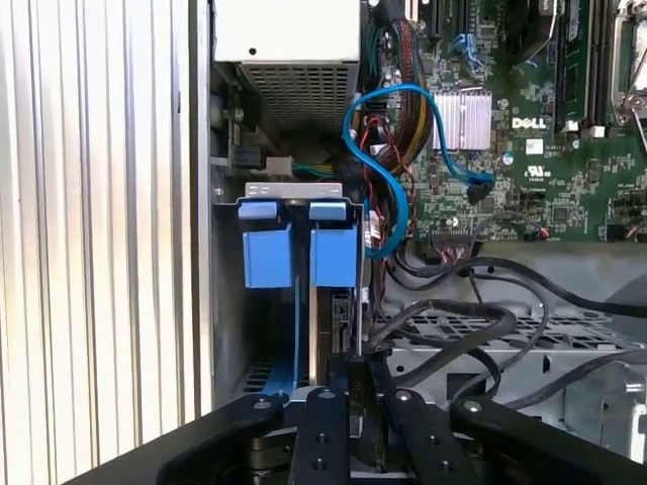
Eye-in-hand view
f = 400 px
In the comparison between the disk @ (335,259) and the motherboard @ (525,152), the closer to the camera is the disk.
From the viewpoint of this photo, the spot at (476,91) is 30.4 cm away.
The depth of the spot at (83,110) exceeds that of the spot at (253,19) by 16.6 cm.
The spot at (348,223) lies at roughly 18.7 cm from the camera.
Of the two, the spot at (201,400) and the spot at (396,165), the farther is the spot at (396,165).
